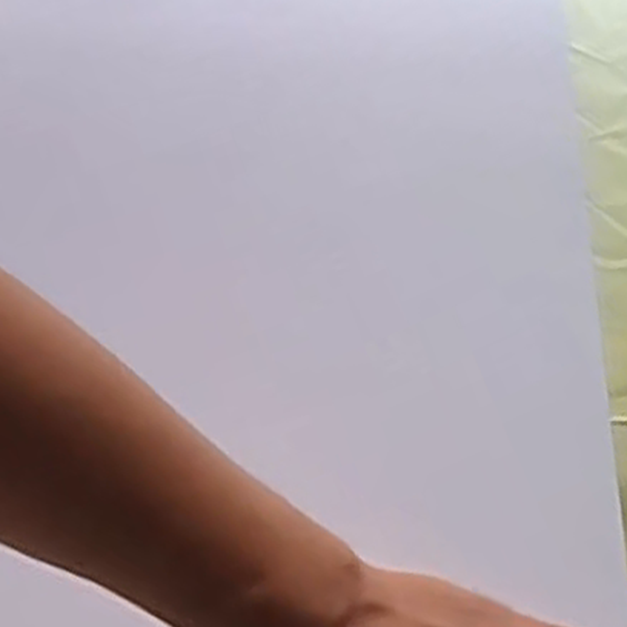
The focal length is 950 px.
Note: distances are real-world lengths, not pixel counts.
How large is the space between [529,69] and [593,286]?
145mm

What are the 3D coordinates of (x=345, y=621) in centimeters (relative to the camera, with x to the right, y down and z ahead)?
(1.2, 11.1, 36.9)

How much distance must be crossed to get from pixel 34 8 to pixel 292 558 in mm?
389

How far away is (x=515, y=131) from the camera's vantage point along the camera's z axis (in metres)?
0.53

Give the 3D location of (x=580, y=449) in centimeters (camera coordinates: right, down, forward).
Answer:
(12.6, 6.2, 45.3)

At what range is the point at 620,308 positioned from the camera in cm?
47.7

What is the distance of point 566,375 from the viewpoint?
0.47m

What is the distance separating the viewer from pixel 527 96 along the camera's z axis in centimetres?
53.5

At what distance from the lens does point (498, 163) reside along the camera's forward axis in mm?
518

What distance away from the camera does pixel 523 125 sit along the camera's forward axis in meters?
0.53

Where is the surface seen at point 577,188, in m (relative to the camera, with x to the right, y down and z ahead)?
(0.145, -0.069, 0.508)

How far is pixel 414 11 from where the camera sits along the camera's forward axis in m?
0.56

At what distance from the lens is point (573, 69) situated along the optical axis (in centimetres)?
54.4

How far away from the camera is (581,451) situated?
45.2cm
